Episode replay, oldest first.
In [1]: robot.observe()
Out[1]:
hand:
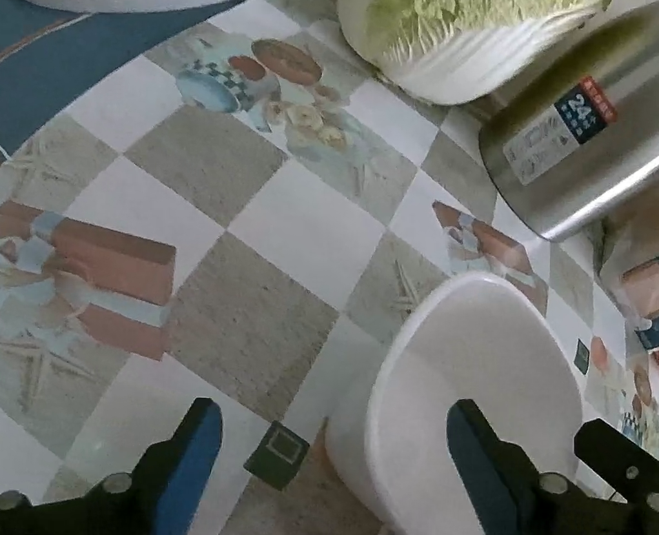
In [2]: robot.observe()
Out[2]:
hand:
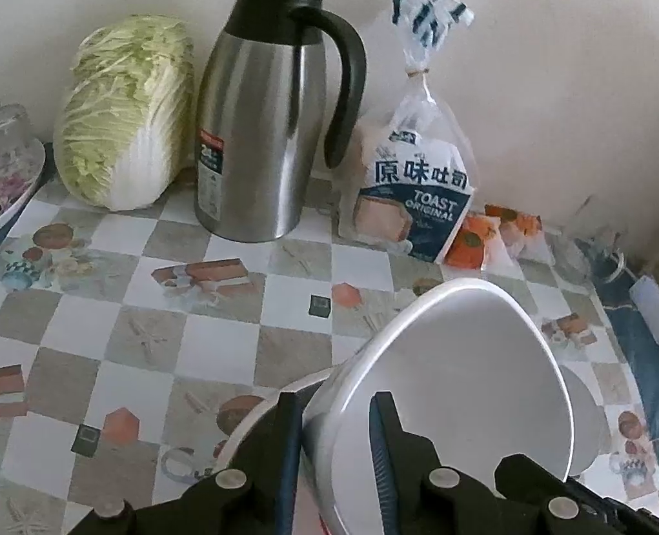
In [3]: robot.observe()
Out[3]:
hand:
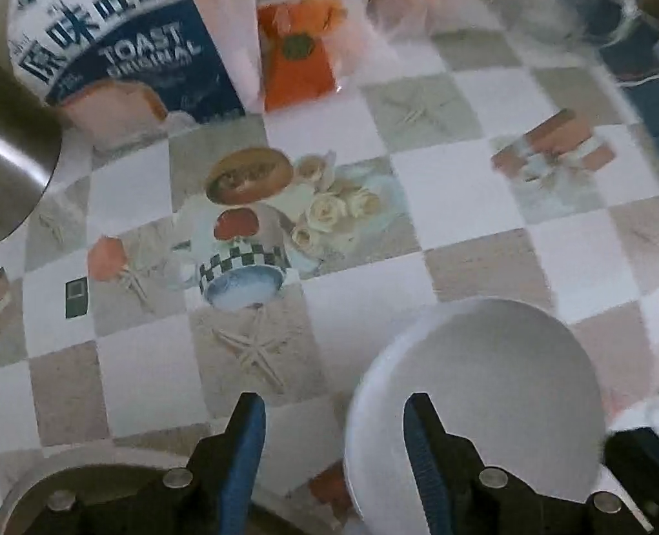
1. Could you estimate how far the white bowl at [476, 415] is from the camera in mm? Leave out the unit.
161
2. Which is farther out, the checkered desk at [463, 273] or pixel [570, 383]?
checkered desk at [463, 273]
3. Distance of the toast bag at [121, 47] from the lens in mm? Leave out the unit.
159
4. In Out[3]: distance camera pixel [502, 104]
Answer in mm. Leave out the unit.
237
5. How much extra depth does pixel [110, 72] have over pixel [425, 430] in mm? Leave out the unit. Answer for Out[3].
78
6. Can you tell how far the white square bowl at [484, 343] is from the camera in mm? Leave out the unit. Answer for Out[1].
167
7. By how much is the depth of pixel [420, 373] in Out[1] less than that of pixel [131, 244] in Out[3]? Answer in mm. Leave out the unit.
35
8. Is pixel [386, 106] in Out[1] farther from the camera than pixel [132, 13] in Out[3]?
yes
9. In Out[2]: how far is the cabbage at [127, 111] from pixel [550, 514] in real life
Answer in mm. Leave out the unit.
386
